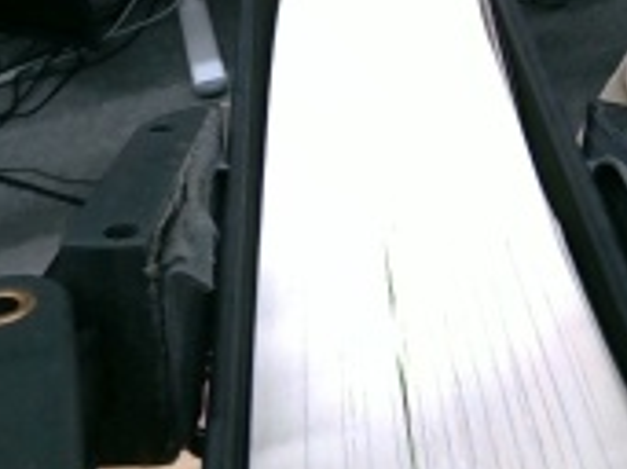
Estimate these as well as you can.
### How much farther from the viewer is the spot at pixel <53, 82> than the spot at pixel <12, 225> (cm)?
Roughly 31 cm.

### How much farther from the viewer is the spot at pixel <34, 166> than the spot at pixel <489, 371> (cm)?
Roughly 145 cm.

### How much farther from the viewer is the spot at pixel <181, 67> than the spot at pixel <606, 71> (cm)?
Roughly 23 cm.

### Work out how far the spot at pixel <31, 82> is from the camera's viewpoint. (Unit: cm)
Roughly 173 cm.

### Length of the straight line joining the spot at pixel <181, 67> and the spot at pixel <31, 82> (cm)?
Roughly 33 cm.

